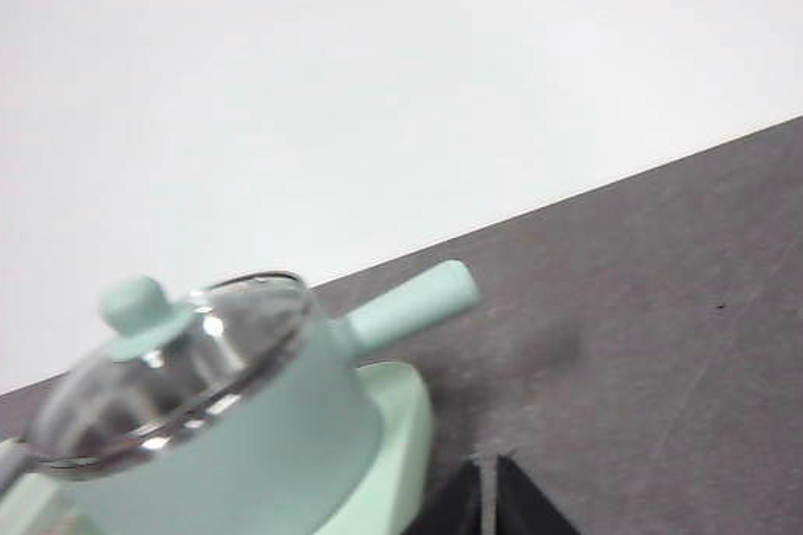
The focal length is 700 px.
> How far away from the viewer does the lid sit in inches? Tell me briefly.
Looks like 13.1 inches.
> Please say whether the lid lies to the right of the robot's hand.
No
